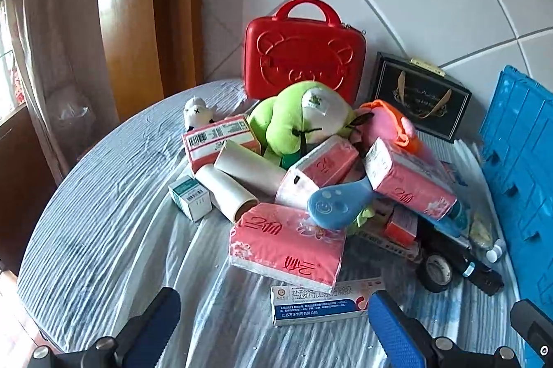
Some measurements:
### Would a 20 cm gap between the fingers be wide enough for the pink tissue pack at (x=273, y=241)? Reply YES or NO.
YES

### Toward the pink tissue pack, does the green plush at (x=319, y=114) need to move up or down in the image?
down

